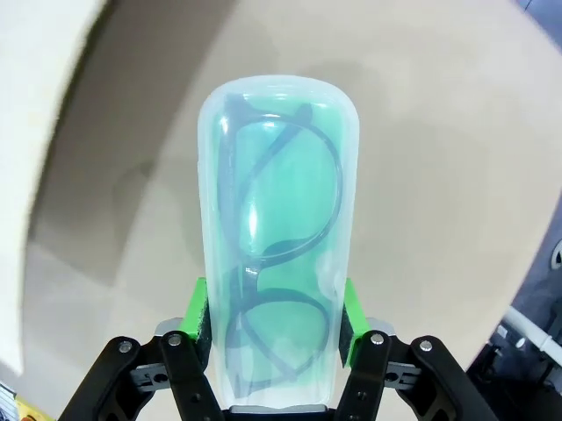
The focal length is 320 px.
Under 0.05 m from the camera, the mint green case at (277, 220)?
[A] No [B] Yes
[A]
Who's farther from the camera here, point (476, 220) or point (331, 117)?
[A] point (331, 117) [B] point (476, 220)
[B]
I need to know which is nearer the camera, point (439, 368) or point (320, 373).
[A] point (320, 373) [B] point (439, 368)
[B]
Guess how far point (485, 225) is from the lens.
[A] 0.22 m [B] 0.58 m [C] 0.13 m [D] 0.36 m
[A]
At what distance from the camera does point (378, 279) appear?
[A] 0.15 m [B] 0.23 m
[B]
